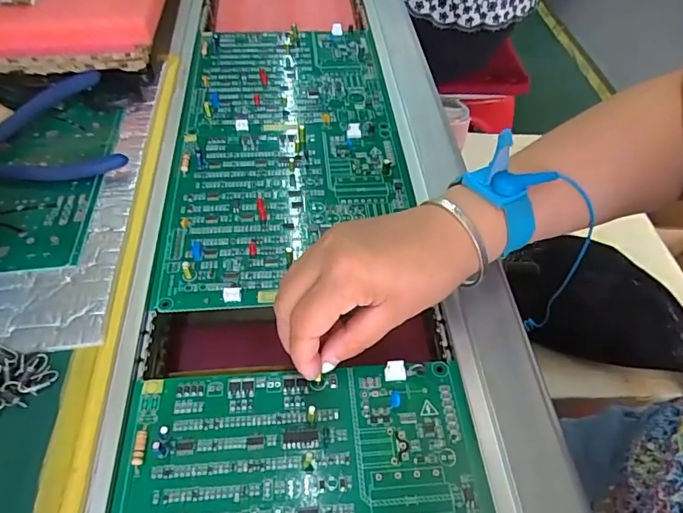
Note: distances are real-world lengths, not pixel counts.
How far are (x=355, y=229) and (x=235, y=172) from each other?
169mm

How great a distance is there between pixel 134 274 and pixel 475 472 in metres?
0.236

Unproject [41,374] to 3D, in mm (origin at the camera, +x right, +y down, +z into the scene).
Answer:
(-165, 65, 269)

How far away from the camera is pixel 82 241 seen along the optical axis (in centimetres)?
32.3

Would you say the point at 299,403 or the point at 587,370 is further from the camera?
the point at 587,370

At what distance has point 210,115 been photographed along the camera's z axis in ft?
1.443

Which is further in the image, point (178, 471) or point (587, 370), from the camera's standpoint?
point (587, 370)

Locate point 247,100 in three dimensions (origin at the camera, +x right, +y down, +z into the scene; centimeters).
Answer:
(-8.9, -14.7, 46.0)

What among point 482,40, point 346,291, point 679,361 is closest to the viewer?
point 346,291

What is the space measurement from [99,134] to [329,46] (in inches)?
10.26

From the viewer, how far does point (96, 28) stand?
0.386m

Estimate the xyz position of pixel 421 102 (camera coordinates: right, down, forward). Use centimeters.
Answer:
(7.3, -14.0, 44.6)

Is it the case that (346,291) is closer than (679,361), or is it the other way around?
(346,291)

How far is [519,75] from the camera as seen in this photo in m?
0.992

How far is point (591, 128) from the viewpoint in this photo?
327 mm

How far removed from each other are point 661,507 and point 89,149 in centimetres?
42.9

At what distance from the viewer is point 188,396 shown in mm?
279

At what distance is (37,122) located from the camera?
0.401 meters

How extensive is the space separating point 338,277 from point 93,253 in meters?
0.174

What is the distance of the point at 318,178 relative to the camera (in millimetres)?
397

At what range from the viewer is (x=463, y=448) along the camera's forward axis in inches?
10.55

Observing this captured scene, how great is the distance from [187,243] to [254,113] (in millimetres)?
162

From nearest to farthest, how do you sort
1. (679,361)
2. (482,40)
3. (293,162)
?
(293,162) < (679,361) < (482,40)
